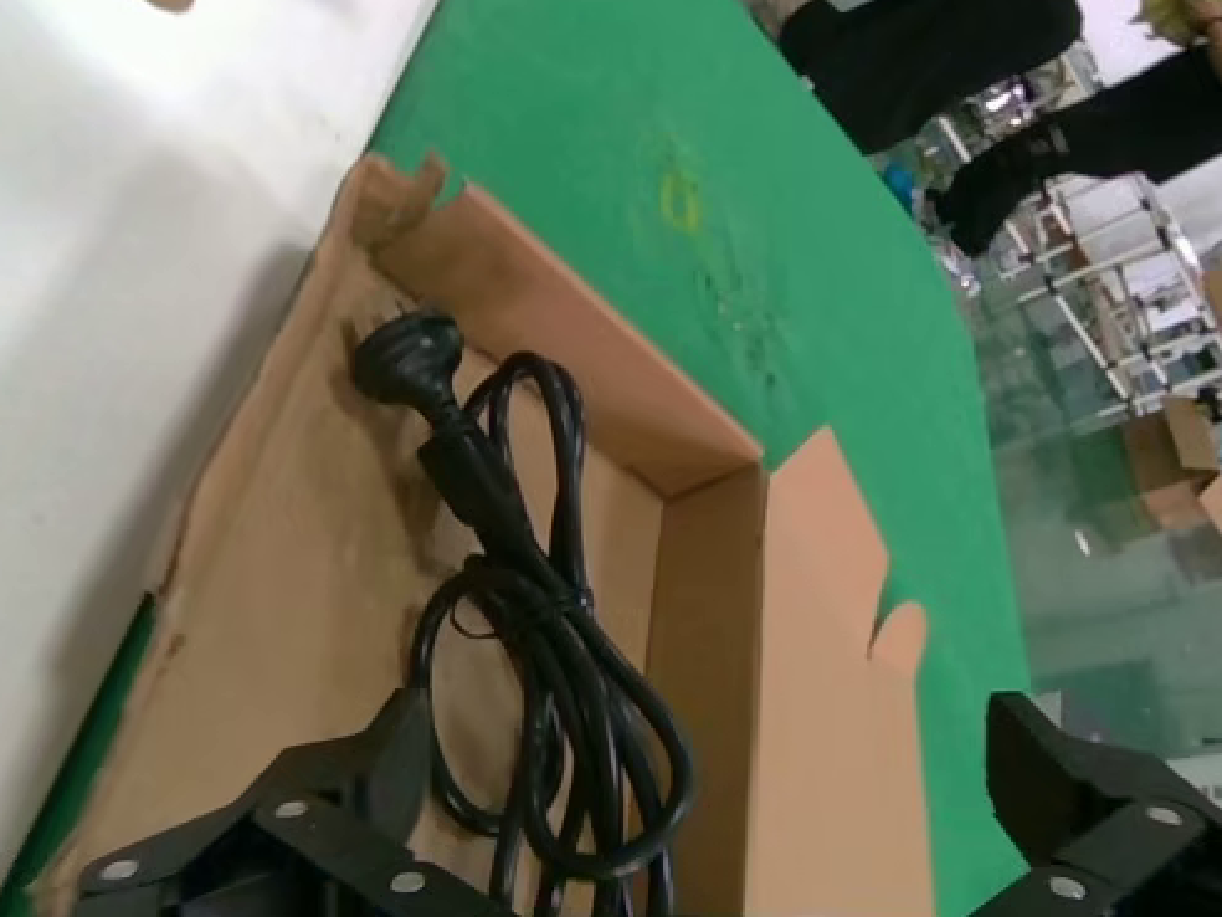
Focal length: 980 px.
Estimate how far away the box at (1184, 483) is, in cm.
490.0
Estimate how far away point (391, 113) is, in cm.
40.2
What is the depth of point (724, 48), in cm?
72.1
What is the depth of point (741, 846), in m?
0.315
